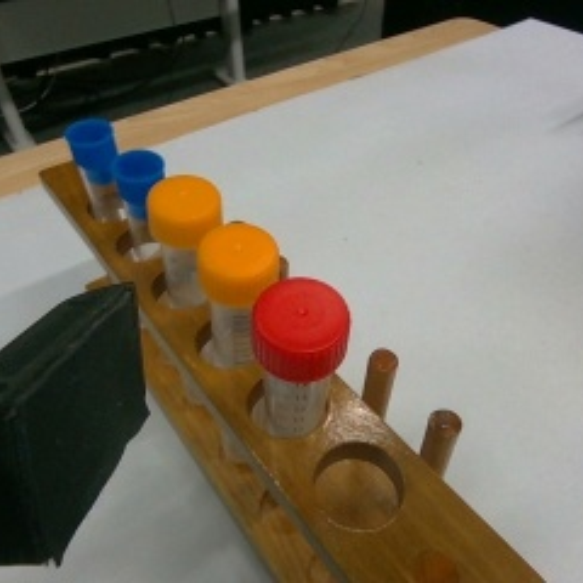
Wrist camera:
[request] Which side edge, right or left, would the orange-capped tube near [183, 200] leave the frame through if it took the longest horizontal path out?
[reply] right
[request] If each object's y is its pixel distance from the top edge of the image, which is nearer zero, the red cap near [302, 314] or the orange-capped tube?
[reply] the orange-capped tube
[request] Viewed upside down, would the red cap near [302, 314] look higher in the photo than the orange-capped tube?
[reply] yes
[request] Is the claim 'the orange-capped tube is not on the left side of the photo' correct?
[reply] no
